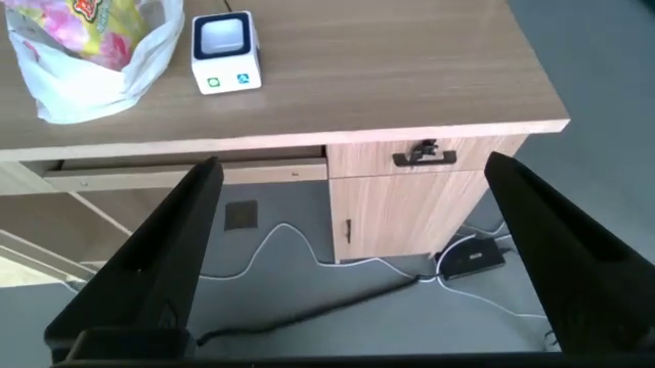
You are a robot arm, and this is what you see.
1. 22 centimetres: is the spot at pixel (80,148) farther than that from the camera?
Yes.
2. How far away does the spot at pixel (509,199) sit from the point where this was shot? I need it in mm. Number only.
105
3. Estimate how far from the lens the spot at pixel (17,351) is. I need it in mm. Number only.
911
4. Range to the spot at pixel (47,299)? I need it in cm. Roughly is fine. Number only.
97
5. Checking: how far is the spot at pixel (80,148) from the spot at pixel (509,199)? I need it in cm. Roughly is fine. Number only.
53
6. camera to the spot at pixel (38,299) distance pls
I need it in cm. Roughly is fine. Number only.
97
